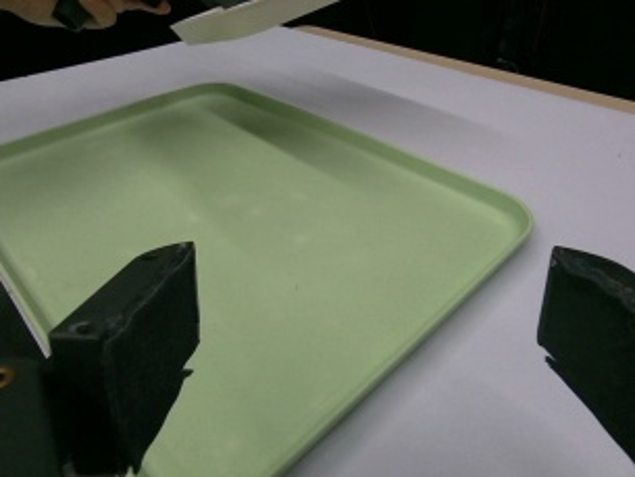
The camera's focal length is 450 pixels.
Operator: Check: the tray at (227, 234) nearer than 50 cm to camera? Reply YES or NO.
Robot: YES
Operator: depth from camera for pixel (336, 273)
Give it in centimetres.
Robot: about 26.3 cm
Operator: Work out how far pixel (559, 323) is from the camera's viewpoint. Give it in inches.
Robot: about 3.5 in
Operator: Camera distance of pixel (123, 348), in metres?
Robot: about 0.067 m
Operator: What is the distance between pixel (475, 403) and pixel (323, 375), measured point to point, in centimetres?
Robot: about 6.9 cm
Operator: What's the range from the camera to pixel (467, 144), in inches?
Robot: about 15.3 in
